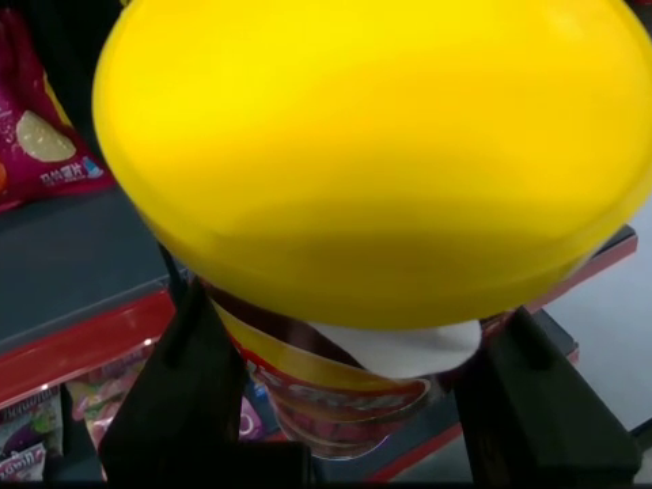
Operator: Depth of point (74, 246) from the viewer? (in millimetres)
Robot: 371 millimetres
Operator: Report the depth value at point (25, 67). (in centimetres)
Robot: 40.9 centimetres
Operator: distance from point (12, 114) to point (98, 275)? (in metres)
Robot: 0.170 metres
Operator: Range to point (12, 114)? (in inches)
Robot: 14.8 inches
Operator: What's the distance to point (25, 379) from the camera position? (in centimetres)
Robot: 30.8 centimetres
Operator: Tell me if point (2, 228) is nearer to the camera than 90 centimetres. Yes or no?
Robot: yes
